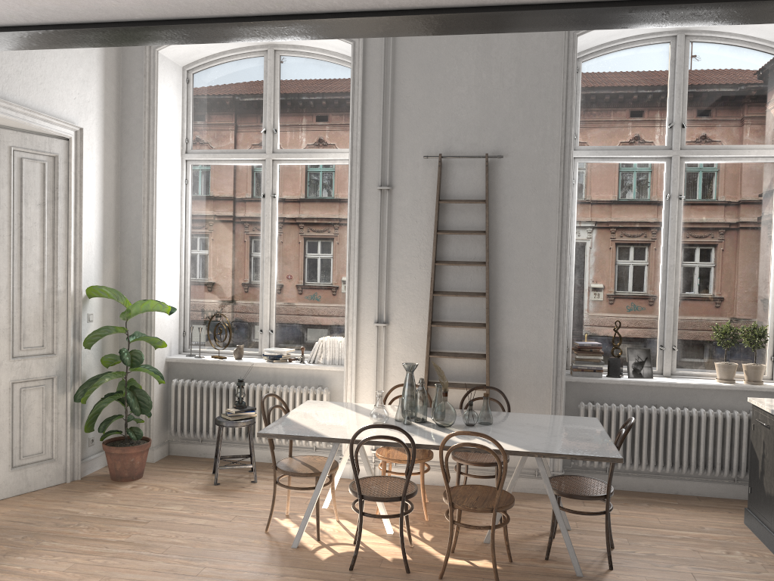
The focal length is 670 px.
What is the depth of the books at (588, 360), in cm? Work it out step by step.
Edge pixels: (574, 361), (603, 359)
Physical span: about 25.1 cm
Span in the image = sqrt((603 - 574)^2 + (361 - 359)^2) = 29 px
Distance from the camera = focal length * physical span / span in the image = 670 * 25.1 / 29 = 579.9 cm
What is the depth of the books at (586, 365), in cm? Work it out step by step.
Edge pixels: (571, 365), (604, 364)
Physical span: about 27.8 cm
Span in the image = sqrt((604 - 571)^2 + (365 - 364)^2) = 33 px
Distance from the camera = focal length * physical span / span in the image = 670 * 27.8 / 33 = 564.4 cm
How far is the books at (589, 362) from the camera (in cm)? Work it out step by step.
Edge pixels: (572, 361), (603, 361)
Physical span: about 26.8 cm
Span in the image = 603 - 572 = 31 px
Distance from the camera = focal length * physical span / span in the image = 670 * 26.8 / 31 = 579.2 cm
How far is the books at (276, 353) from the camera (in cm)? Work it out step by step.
Edge pixels: (263, 352), (286, 353)
Physical span: about 22.1 cm
Span in the image = sqrt((286 - 263)^2 + (353 - 352)^2) = 23 px
Distance from the camera = focal length * physical span / span in the image = 670 * 22.1 / 23 = 643.8 cm
